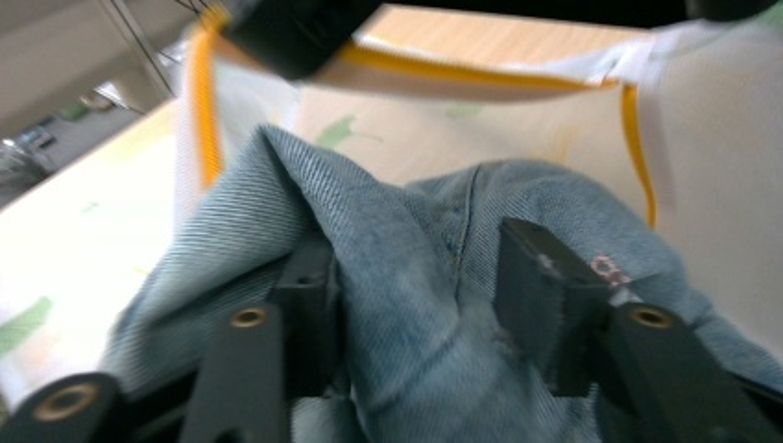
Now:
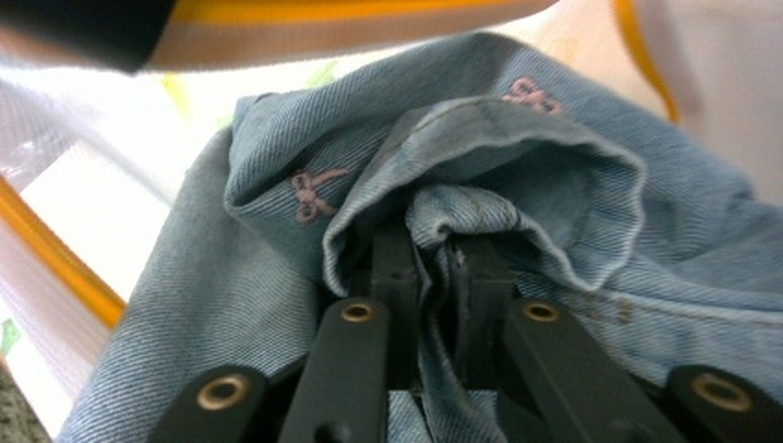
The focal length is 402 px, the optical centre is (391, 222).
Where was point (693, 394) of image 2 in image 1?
on the gripper
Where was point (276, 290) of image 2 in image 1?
hidden
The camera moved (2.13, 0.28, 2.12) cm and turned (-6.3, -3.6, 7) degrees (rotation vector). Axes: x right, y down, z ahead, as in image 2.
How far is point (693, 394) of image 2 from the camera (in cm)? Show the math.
In image 1: it moves with the camera, so can't triangulate
Estimated depth ≈ 5.4 cm
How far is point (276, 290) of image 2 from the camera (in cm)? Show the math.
In image 1: hidden, so can't triangulate
Estimated depth ≈ 10.0 cm
